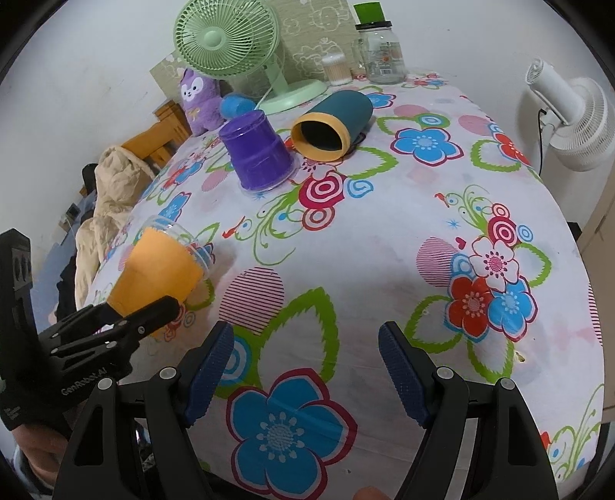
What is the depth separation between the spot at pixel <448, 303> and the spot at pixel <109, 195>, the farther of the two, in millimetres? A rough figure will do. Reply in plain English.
Around 492mm deeper.
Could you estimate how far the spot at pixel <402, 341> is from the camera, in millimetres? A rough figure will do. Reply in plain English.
The camera is 91mm from the spot at pixel <402, 341>.
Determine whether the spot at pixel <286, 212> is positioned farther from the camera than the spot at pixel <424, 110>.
Nope.
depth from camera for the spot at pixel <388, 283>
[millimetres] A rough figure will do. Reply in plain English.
Approximately 148mm.
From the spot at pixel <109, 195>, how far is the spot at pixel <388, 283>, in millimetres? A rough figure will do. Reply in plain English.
roughly 941mm
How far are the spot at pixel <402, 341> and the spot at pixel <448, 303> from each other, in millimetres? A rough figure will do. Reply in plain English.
About 59mm apart.
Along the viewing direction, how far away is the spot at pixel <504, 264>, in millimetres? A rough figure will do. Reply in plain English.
120mm or so.
